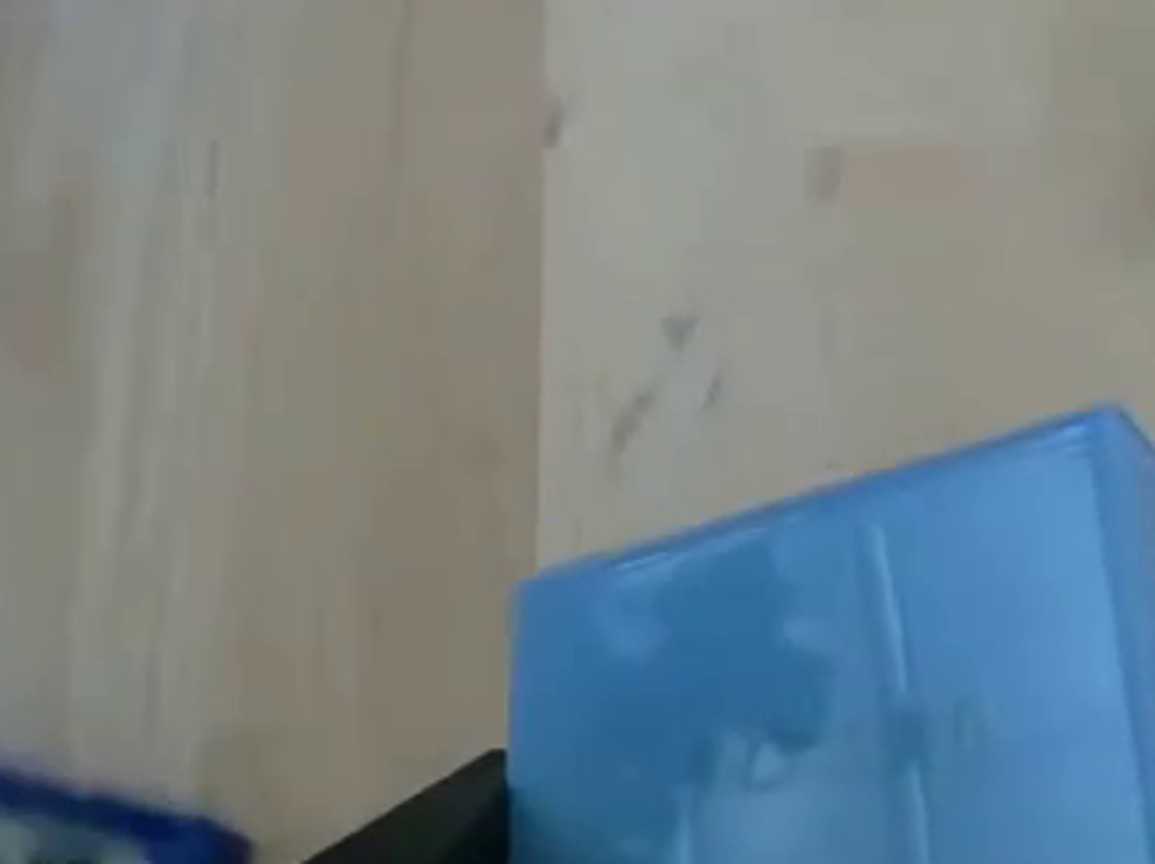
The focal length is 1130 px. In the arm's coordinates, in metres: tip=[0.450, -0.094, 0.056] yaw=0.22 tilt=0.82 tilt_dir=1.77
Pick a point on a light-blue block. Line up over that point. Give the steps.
Light-blue block: at (869, 788)
Spot straight below the gripper: (844, 794)
Gap right in the image: about -0.002 m
Gap up in the image: about -0.009 m
Image right, in the arm's axes = (cos(yaw), sin(yaw)) = (cos(0.22), sin(0.22)) = (0.976, 0.218)
Image up, in the arm's axes = (-sin(yaw), cos(yaw)) = (-0.218, 0.976)
Move = gap right * image right + gap up * image up = -0.002 * (0.976, 0.218) + (-0.009) * (-0.218, 0.976) = (0.000, -0.009) m
New position = tip + move = (0.450, -0.094) + (0.000, -0.009) = (0.450, -0.103) m
Length of the move = sqrt(0.000^2 + (-0.009)^2) = 0.009 m
Lined up before moving (within 0.02 m)? 0.009 < 0.02, so yes
